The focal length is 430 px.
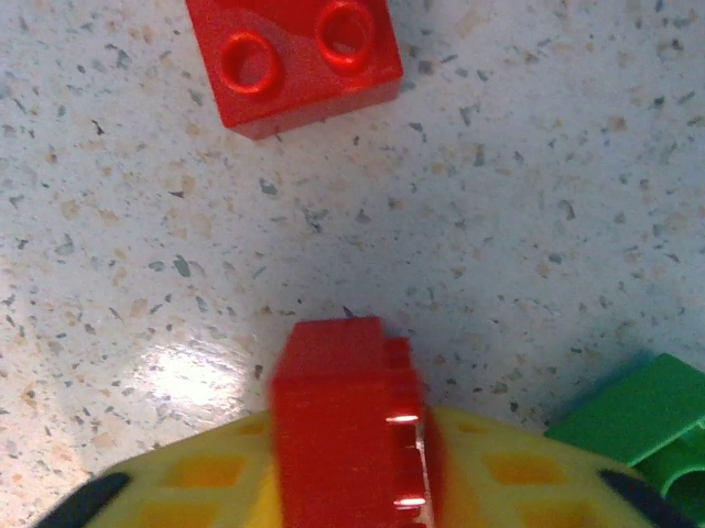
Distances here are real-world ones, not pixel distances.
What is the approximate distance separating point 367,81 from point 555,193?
47mm

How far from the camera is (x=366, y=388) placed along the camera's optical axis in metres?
0.067

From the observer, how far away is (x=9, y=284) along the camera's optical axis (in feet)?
0.324

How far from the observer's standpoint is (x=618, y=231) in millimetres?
91

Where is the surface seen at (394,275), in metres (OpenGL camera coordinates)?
(0.009, -0.002, -0.095)

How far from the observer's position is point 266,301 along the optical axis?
0.319ft

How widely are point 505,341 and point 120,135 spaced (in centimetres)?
9.5

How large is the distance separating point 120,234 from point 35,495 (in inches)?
2.86

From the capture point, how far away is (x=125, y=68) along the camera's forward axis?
0.089m

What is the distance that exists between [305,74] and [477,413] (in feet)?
0.265

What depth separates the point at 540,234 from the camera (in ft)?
0.302

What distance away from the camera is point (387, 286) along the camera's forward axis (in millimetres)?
95

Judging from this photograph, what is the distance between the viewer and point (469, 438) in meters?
0.074

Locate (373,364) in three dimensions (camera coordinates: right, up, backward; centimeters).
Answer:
(0.3, -1.6, -7.1)

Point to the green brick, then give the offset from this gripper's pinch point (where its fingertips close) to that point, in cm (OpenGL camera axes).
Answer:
(650,424), offset (5.4, 0.6, 1.4)

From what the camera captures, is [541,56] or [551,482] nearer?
[551,482]

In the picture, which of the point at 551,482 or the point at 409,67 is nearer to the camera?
the point at 551,482

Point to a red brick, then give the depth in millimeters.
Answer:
[347, 424], 68 millimeters
